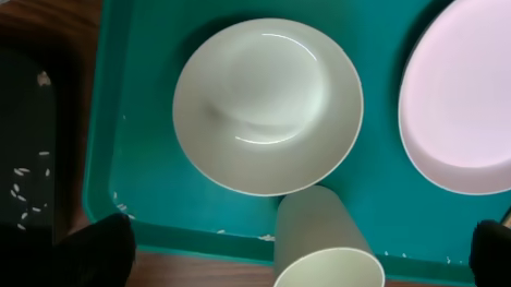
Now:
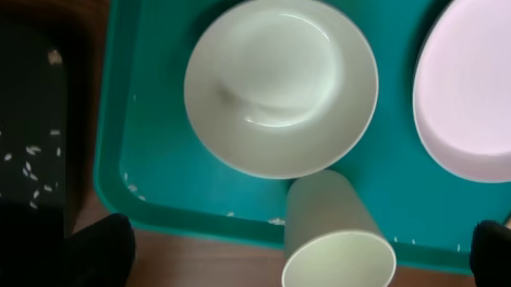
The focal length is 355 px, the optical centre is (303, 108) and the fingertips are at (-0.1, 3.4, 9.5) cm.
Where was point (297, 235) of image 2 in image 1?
[286, 252]
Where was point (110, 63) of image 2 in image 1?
[99, 85]
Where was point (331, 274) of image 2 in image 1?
out of view
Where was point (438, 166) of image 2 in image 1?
[426, 180]
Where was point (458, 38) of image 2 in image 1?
[441, 55]
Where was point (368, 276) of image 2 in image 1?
out of view
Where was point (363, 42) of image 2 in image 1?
[347, 61]
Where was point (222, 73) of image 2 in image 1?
[210, 92]
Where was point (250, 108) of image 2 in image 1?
[238, 126]
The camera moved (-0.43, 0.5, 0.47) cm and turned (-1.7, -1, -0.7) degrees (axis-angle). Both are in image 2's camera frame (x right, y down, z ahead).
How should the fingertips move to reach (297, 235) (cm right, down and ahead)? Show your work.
Match in image 1: (286, 252)
Lens distortion: small
Without the rotation = (286, 252) rotated by (1.7, 1, 0.7) degrees = (291, 240)
Parallax in x = 291 - 297 = -6 px, too small to triangulate
Depth by eye ≈ 23.4 cm
Right of the camera = (x - centre x) * depth / focal length = (297 - 303) * 23.4 / 355 = -0.4 cm
Down from the camera = (y - centre y) * depth / focal length = (235 - 108) * 23.4 / 355 = 8.4 cm
From the fingertips = (right, down, depth) - fingertips = (-0.4, 8.4, 23.4) - (-0.1, 3.4, 9.5) = (-0.3, 5.0, 13.9) cm
Between the fingers? no
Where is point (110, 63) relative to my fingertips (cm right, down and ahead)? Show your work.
Match in image 1: (99, 85)
Lens distortion: small
Without the rotation = (99, 85) rotated by (1.7, 1, 0.7) degrees = (107, 72)
Parallax in y = 72 - 63 = 9 px, too small to triangulate
Depth by eye ≈ 23.0 cm
Right of the camera = (x - centre x) * depth / focal length = (110 - 303) * 23.0 / 355 = -12.5 cm
Down from the camera = (y - centre y) * depth / focal length = (63 - 108) * 23.0 / 355 = -2.9 cm
From the fingertips = (right, down, depth) - fingertips = (-12.5, -2.9, 23.0) - (-0.1, 3.4, 9.5) = (-12.4, -6.3, 13.5) cm
Between the fingers? no
